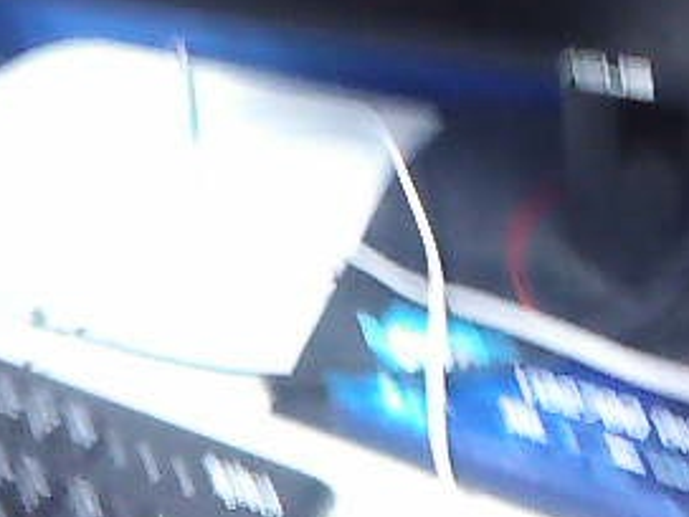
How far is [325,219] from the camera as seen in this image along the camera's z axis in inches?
21.88

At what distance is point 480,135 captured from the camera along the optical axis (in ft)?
1.86

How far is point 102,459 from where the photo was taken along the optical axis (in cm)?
45.0

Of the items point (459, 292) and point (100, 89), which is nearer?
point (459, 292)

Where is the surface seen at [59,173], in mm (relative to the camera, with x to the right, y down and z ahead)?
(-157, -46, 628)

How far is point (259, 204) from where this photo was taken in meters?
0.58

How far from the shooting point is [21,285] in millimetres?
565

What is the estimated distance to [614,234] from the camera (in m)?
0.47

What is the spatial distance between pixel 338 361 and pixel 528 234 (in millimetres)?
102

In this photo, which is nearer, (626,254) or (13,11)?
(626,254)

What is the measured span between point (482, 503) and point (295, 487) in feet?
0.22

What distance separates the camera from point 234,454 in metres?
0.44

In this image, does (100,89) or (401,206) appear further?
(100,89)

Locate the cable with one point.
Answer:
[429, 361]

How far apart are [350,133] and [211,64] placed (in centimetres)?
12.1

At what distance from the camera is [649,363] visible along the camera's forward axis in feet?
1.46

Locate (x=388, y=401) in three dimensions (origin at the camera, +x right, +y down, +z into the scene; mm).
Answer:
(17, 55, 459)

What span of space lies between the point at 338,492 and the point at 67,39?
1.343ft
